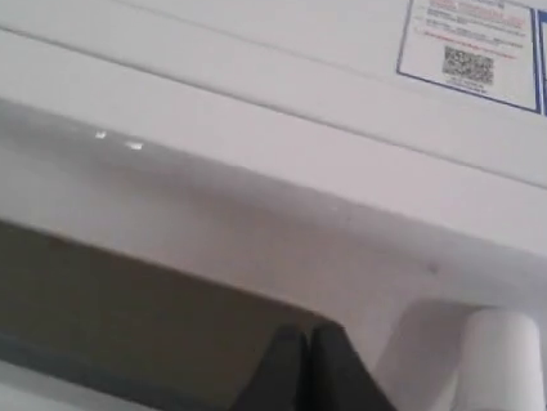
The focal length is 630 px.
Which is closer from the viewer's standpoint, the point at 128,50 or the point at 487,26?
the point at 128,50

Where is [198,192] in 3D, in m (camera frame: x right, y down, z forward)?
(-0.019, -0.003, 0.165)

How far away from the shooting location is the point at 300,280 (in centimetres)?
17.8

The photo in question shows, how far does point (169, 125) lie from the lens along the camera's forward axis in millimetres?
163

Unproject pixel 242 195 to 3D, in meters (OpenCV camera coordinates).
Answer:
(-0.008, -0.003, 0.161)

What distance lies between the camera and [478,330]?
0.163 meters

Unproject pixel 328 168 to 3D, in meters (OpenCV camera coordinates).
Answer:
(0.014, -0.009, 0.160)

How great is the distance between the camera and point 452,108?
183 mm

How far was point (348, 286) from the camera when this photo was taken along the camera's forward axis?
0.174 metres

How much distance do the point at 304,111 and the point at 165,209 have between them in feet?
0.151

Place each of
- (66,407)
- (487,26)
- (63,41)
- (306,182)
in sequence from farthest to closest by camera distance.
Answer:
1. (66,407)
2. (487,26)
3. (63,41)
4. (306,182)

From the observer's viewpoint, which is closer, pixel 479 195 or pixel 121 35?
pixel 479 195

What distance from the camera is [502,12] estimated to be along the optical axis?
227 mm

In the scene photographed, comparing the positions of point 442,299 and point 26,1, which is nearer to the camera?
point 442,299

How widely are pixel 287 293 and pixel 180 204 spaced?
4.1cm

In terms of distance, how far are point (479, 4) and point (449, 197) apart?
10.5 centimetres

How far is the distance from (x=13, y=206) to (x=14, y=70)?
4.3 centimetres

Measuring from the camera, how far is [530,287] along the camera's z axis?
157 mm

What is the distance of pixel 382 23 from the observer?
0.689 ft

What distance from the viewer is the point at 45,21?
7.29 inches

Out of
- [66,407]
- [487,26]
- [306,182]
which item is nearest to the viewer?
[306,182]

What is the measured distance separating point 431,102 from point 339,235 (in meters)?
0.053

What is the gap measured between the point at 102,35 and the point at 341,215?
8.7 cm
